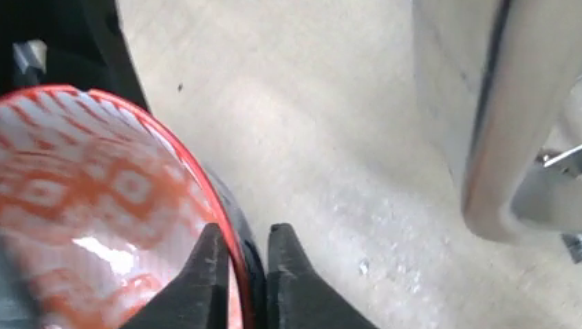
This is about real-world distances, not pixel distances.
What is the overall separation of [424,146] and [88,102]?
16.7 cm

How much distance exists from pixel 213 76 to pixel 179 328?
0.969 feet

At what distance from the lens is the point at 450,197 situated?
0.260 meters

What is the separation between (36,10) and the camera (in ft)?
0.683

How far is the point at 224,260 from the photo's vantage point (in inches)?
4.55

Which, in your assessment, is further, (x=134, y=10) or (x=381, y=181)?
(x=134, y=10)

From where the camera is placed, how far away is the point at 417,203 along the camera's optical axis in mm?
269

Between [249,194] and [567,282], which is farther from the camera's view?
[249,194]

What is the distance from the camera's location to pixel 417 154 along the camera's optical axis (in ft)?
0.891

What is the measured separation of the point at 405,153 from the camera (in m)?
0.276

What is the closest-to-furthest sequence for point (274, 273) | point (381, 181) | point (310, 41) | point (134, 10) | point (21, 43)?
1. point (274, 273)
2. point (21, 43)
3. point (381, 181)
4. point (310, 41)
5. point (134, 10)

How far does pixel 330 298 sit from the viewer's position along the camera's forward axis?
9.6 centimetres

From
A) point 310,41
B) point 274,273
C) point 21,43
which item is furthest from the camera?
point 310,41

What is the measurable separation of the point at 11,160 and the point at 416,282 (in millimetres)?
177

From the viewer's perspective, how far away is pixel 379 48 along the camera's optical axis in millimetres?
291

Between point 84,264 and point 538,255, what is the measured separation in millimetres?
168

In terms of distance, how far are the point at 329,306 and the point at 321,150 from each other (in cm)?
21.6

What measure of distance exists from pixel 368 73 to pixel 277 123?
60mm

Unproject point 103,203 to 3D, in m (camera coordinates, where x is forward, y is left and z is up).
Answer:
(0.165, 0.053, -0.011)

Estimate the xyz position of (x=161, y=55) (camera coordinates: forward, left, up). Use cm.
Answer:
(40.2, 8.8, 7.4)

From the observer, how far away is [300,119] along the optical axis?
0.317m

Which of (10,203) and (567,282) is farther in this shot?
(567,282)

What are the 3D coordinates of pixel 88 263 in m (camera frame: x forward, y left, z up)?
(0.165, 0.057, -0.028)
